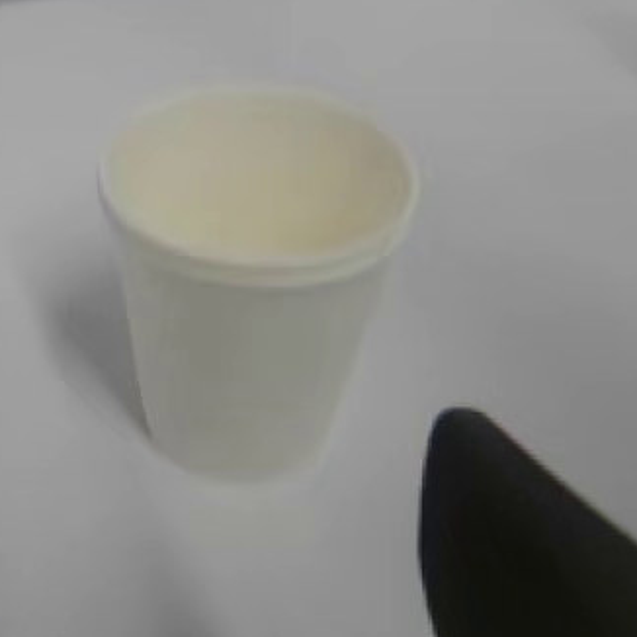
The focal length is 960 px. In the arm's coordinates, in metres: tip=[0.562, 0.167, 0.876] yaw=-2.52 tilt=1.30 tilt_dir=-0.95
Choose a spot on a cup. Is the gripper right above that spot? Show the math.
Cup: at (256, 276)
Going straight down, the gripper lands: below the picture
Offset right in the picture: about 0.010 m
Offset up in the picture: about 0.063 m
Picture right, in the arm's axes = (cos(yaw), sin(yaw)) = (cos(-2.52), sin(-2.52)) = (-0.813, -0.582)
Picture up, in the arm's axes = (-sin(yaw), cos(yaw)) = (0.582, -0.813)
Move = offset right * picture right + offset up * picture up = 0.010 * (-0.813, -0.582) + 0.063 * (0.582, -0.813) = (0.029, -0.057) m
Goal = tip + move = (0.562, 0.167) + (0.029, -0.057) = (0.591, 0.110) m
Length of the move = sqrt(0.029^2 + (-0.057)^2) = 0.064 m
Lined up (within 0.02 m)? 0.064 >= 0.02, so no
